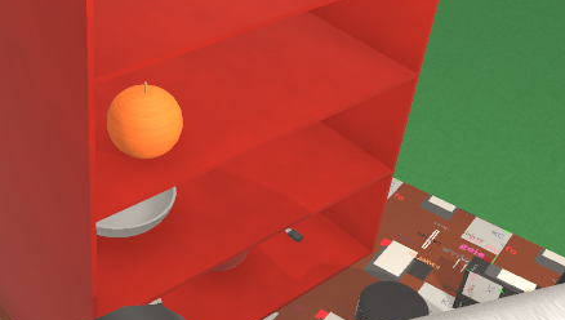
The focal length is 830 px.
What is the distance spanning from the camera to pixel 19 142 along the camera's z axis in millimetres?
756

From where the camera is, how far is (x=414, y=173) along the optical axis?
2.58 meters

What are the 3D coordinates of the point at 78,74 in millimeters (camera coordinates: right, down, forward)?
(-156, -66, 622)

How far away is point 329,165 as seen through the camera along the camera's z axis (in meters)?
1.04

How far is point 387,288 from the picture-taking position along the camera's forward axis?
1.04 metres

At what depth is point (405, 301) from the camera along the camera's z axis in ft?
3.36

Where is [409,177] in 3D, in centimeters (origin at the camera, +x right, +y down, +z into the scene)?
(38.6, 5.3, 256.5)

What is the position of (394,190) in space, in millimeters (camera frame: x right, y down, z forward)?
(166, 45, 1256)

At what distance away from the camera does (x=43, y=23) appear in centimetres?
63.6

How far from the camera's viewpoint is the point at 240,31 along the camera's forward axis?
0.71 metres

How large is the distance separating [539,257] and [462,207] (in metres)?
1.32

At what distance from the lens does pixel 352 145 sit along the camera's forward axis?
42.55 inches

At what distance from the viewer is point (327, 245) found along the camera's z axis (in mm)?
1130
